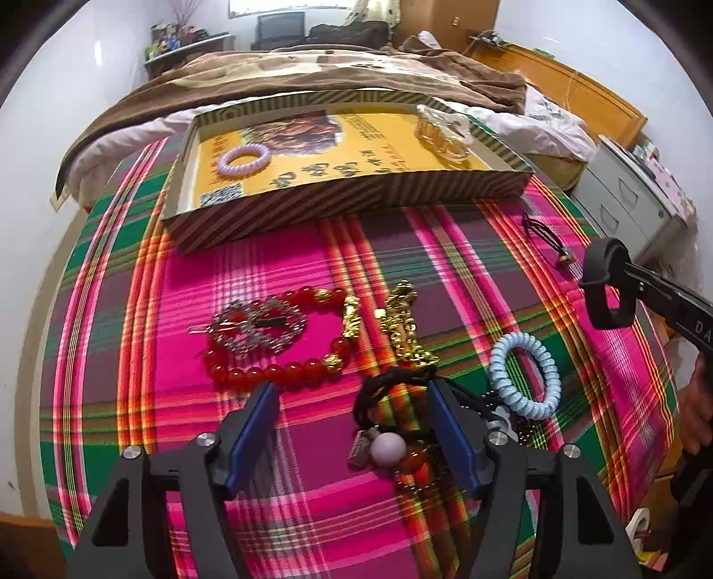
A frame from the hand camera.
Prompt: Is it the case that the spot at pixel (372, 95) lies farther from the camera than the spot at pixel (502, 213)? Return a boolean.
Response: true

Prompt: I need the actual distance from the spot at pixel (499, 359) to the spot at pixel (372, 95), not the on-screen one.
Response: about 0.372 metres

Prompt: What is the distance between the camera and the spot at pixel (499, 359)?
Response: about 0.132 metres

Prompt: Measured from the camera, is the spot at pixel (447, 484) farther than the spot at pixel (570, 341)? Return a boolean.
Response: false

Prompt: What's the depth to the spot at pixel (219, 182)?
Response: about 0.202 metres

